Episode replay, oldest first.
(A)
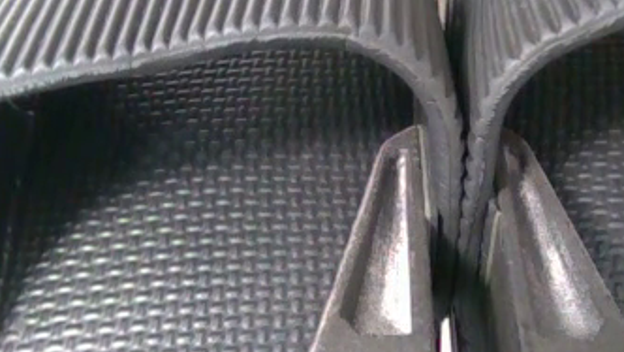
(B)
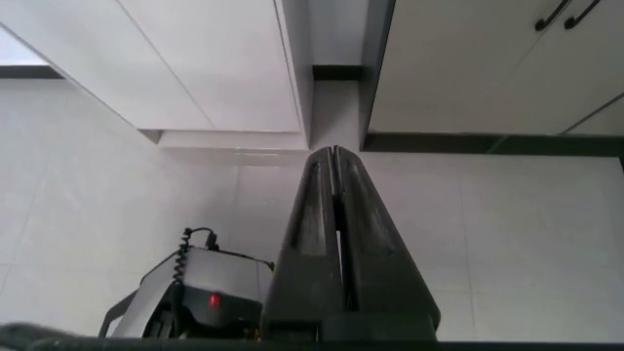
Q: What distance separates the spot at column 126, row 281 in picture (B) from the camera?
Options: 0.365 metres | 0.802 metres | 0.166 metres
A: 0.802 metres
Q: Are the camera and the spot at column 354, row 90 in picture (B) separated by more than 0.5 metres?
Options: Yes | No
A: Yes
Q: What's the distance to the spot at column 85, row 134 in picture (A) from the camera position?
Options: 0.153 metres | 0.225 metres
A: 0.153 metres
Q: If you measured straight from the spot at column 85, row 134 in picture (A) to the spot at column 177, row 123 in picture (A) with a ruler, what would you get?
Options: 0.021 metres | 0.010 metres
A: 0.021 metres
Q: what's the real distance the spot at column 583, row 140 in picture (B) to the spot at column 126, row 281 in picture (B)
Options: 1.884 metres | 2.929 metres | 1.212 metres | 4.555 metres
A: 1.212 metres
